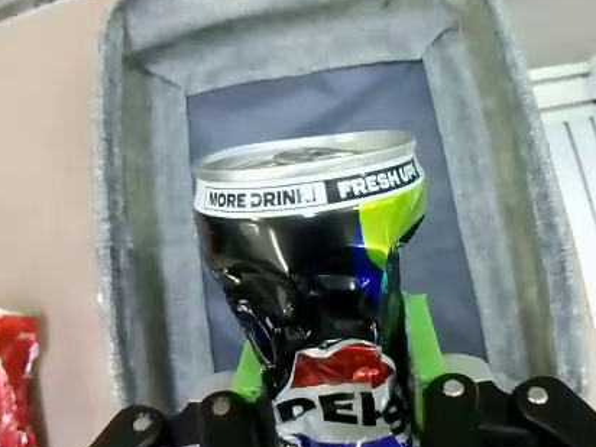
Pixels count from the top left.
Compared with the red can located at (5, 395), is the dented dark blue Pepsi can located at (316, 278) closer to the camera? yes
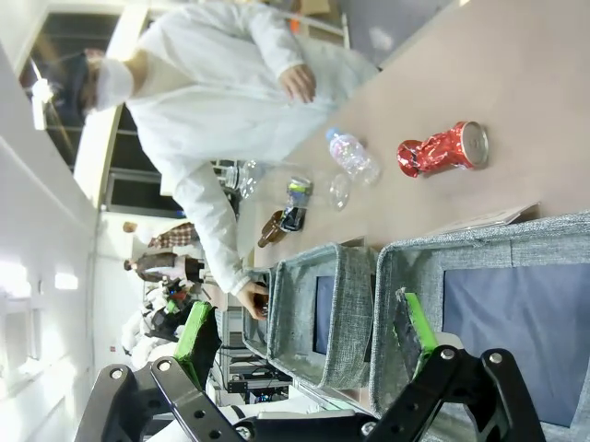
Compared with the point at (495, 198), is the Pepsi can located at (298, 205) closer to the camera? no
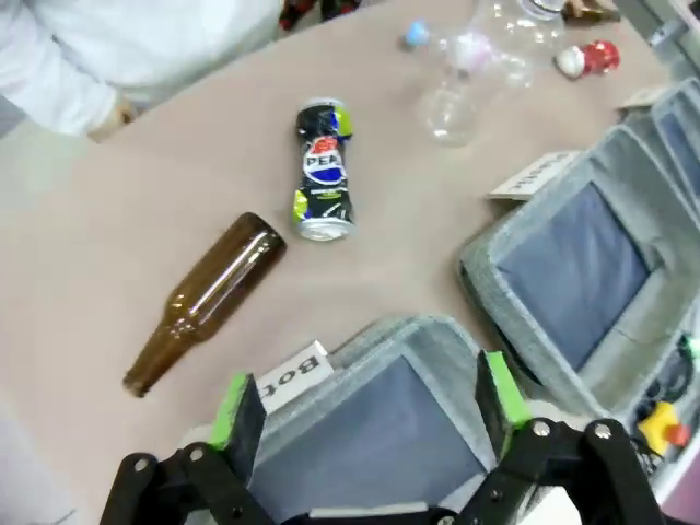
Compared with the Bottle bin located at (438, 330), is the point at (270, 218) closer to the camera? no
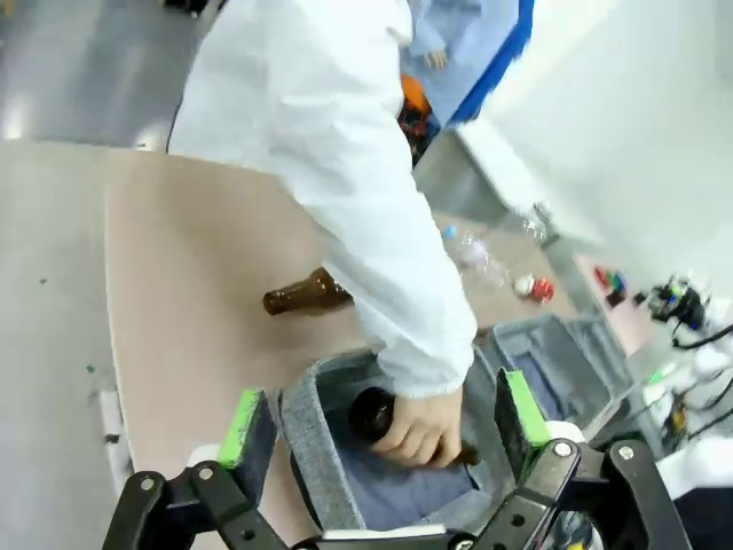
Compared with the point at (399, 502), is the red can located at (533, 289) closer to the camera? no
